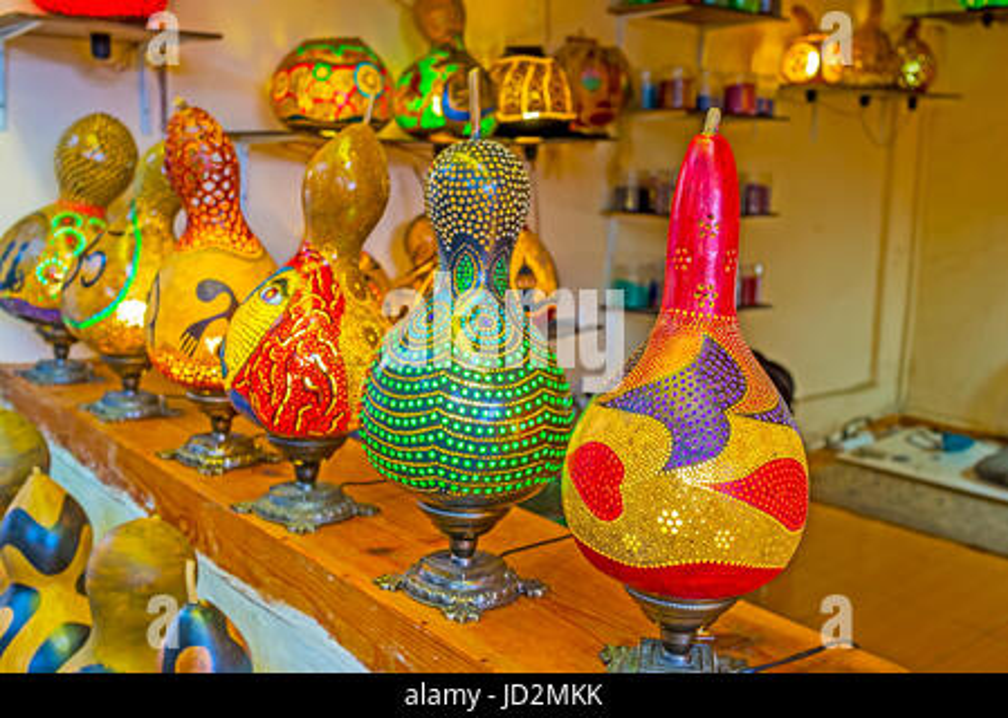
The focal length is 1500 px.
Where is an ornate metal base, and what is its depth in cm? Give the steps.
Location: (463, 568)
Endpoints: (378, 577), (544, 584)
Size in pixels = √((544 - 378)² + (584 - 577)²) = 166 px
Real size ≈ 11.9 cm
Distance = focal length · real size / size in pixels = 1500 · 11.9 / 166 = 107.5 cm
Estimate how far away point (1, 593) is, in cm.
111.5
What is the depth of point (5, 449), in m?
1.20
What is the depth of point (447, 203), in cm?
103.4
